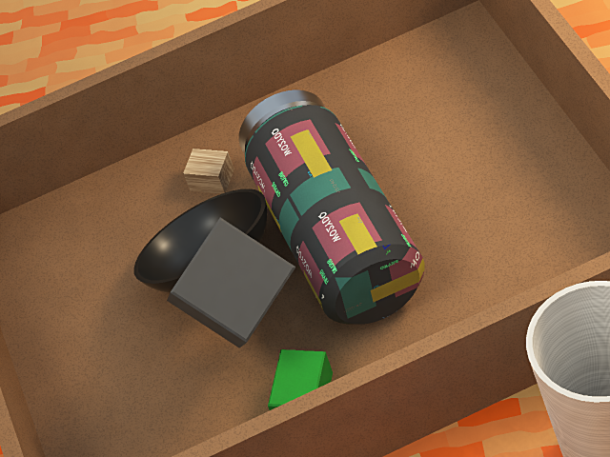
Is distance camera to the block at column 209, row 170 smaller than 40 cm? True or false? false
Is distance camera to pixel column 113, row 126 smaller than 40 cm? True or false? false
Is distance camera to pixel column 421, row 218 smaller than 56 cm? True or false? false
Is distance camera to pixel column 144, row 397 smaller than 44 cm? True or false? false
